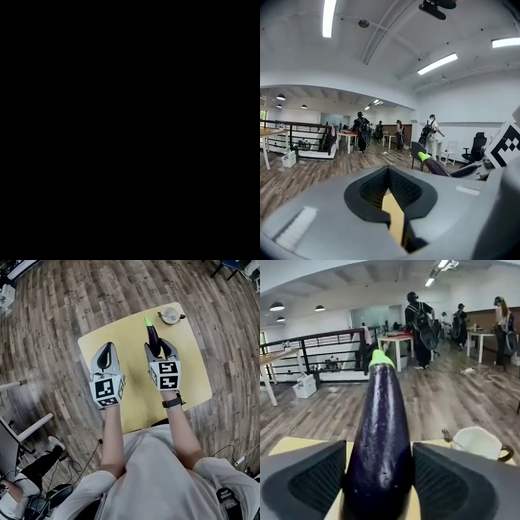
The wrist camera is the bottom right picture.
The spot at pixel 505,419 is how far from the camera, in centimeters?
144.6 cm.
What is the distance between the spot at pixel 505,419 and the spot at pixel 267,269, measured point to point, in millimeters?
4853 mm.
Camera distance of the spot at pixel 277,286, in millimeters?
2021 mm.
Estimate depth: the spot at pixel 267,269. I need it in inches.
71.2 in.
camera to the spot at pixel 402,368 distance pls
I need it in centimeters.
326.5 cm.
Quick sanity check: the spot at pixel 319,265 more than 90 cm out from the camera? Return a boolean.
True
